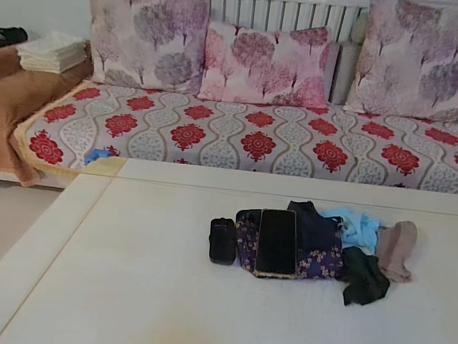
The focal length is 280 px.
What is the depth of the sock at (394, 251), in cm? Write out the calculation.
Endpoints: (399, 221), (393, 281)
Real size ≈ 12.3 cm
Apparent size = sqrt((399 - 393)^2 + (281 - 221)^2) = 60 px
Distance from the camera = focal length * real size / apparent size = 280 * 12.3 / 60 = 57.4 cm
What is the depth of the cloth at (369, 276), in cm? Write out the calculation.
Endpoints: (358, 247), (358, 304)
Real size ≈ 10.4 cm
Apparent size = 304 - 247 = 57 px
Distance from the camera = focal length * real size / apparent size = 280 * 10.4 / 57 = 51.1 cm
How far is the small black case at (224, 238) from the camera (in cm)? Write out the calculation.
Endpoints: (222, 217), (222, 265)
Real size ≈ 9.5 cm
Apparent size = 265 - 217 = 48 px
Distance from the camera = focal length * real size / apparent size = 280 * 9.5 / 48 = 55.4 cm
